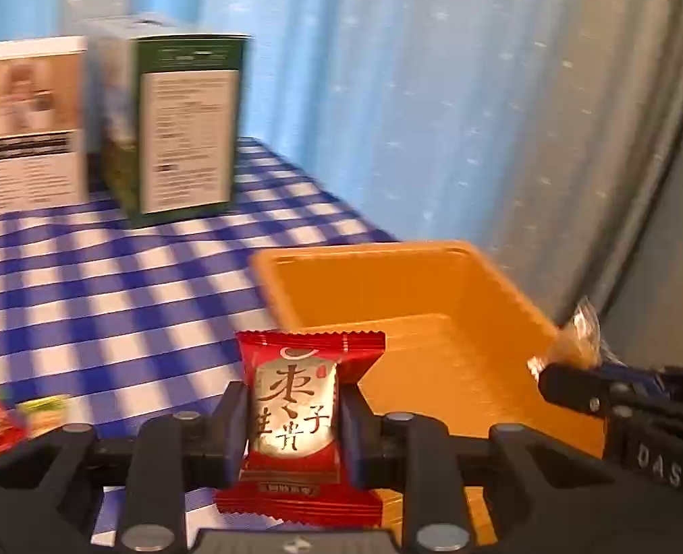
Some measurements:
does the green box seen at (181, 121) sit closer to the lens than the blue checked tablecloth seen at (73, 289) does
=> no
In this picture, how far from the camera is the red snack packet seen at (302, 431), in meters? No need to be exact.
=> Estimated at 0.14 m.
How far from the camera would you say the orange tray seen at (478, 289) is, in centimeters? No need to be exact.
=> 44 cm from the camera.
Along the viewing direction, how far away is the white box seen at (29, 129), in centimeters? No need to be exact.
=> The white box seen at (29, 129) sits about 45 cm away.
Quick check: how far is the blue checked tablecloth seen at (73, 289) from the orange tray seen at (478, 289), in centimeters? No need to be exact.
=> Just about 36 cm.
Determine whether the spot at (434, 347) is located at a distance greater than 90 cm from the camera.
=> no
